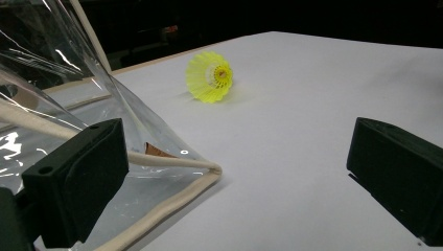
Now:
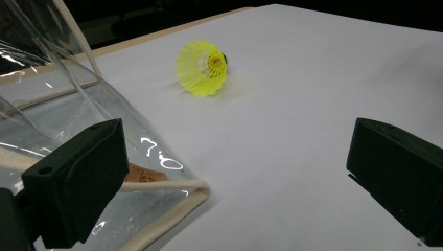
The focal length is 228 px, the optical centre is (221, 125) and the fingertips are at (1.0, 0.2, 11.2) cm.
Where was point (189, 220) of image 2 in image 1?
[203, 198]
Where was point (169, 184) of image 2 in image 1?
[185, 161]
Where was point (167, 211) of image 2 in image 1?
[182, 190]
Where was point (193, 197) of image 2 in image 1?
[206, 177]
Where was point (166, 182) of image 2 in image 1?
[182, 159]
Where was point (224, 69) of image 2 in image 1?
[229, 79]
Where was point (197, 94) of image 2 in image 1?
[205, 101]
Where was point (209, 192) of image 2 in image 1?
[220, 174]
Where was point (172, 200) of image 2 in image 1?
[187, 180]
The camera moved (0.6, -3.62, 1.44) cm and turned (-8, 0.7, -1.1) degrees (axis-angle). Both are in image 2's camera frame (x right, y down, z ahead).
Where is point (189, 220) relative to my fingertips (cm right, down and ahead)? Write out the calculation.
Same point in image 1: (203, 198)
Lens distortion: small
With the camera's turn undone = (203, 198) rotated by (8, -0.7, 1.1) degrees = (200, 164)
Disparity in y = 164 - 220 = -56 px
Pixels from centre = 164 - 125 = 39 px
Depth = (focal length * move down - pixels from centre * move ahead) / disparity = (228 * (-3.62) - 39 * 1.44) / (-56) = (-825.36 - 56.16) / (-56) = -881.52 / (-56) = 15.7 cm
Right of the camera = (x - centre x) * depth / focal length = (189 - 221) * 15.7 / 228 = -2.2 cm
Down from the camera = (y - centre y) * depth / focal length = (220 - 125) * 15.7 / 228 = 6.5 cm
Offset = (right, down, depth) - fingertips = (-2.2, 6.5, 15.7) - (1.0, 0.2, 11.2) = (-3.2, 6.3, 4.5) cm
Would the fingertips close on that exact spot? no
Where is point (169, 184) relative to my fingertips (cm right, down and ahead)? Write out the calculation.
Same point in image 1: (185, 161)
Lens distortion: small
With the camera's turn undone = (185, 161) rotated by (8, -0.7, 1.1) degrees = (182, 128)
Disparity in y = 128 - 184 = -56 px
Pixels from centre = 128 - 125 = 3 px
Depth = (focal length * move down - pixels from centre * move ahead) / disparity = (228 * (-3.62) - 3 * 1.44) / (-56) = (-825.36 - 4.32) / (-56) = -829.68 / (-56) = 14.8 cm
Right of the camera = (x - centre x) * depth / focal length = (169 - 221) * 14.8 / 228 = -3.4 cm
Down from the camera = (y - centre y) * depth / focal length = (184 - 125) * 14.8 / 228 = 3.8 cm
Offset = (right, down, depth) - fingertips = (-3.4, 3.8, 14.8) - (1.0, 0.2, 11.2) = (-4.4, 3.6, 3.6) cm
Would the fingertips close on that exact spot? no
